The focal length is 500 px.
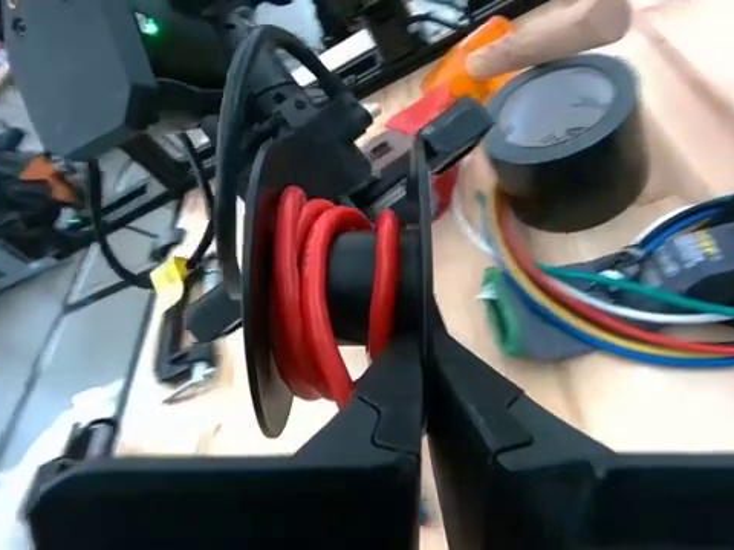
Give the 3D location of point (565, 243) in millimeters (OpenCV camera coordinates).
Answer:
(142, -22, 354)

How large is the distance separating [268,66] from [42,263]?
3344 mm

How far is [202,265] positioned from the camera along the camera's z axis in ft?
1.80

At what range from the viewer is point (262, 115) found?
237 millimetres

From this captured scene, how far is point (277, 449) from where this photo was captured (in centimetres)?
37.7

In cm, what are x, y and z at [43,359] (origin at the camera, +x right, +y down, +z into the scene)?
(-150.7, 39.5, 230.7)

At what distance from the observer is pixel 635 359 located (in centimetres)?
28.6

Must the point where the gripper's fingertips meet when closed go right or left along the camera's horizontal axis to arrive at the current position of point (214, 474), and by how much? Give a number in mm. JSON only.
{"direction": "left", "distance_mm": 22}

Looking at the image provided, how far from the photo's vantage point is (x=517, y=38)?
0.36 metres

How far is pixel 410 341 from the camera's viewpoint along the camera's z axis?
0.319 ft

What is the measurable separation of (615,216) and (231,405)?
1.108 ft

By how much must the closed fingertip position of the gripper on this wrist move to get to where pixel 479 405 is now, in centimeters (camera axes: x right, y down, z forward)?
(0.5, 0.0, -3.9)

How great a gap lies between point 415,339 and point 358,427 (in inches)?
1.43

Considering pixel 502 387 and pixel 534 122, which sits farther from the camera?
pixel 534 122

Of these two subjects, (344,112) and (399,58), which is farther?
(399,58)

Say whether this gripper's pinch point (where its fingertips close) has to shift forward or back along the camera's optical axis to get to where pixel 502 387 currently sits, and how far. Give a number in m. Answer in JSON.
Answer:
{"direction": "back", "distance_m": 0.033}

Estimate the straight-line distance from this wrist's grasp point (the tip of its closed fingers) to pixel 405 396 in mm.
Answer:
36

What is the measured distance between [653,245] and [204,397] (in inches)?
14.92

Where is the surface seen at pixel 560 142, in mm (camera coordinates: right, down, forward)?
(122, -84, 313)

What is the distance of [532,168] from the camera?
0.32 meters

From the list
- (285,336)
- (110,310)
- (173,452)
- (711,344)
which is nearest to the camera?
(285,336)

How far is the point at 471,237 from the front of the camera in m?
0.40

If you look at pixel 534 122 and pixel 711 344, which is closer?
pixel 711 344

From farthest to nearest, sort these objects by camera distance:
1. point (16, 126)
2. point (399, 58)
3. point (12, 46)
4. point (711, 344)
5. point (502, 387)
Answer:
point (16, 126), point (399, 58), point (711, 344), point (12, 46), point (502, 387)

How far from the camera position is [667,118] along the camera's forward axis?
37.3 cm

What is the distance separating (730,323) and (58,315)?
2.84m

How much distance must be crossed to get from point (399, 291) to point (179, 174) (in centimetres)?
66.5
